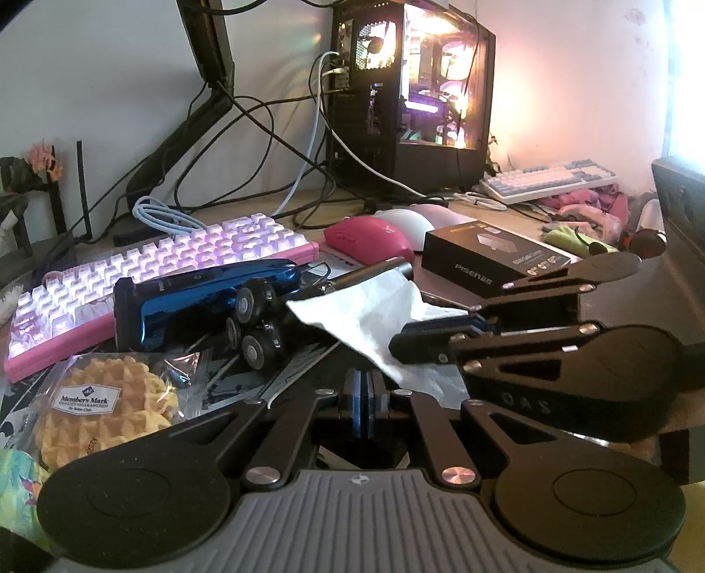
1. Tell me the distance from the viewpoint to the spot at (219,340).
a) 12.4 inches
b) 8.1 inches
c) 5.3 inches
b
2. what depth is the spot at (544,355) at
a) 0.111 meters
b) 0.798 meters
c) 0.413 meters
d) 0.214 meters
a
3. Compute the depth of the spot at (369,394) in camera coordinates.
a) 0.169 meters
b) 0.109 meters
b
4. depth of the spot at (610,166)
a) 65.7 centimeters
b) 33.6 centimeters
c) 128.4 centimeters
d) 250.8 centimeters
a
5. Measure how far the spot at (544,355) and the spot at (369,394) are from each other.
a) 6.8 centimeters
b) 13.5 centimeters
a
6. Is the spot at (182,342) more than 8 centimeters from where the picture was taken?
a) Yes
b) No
a
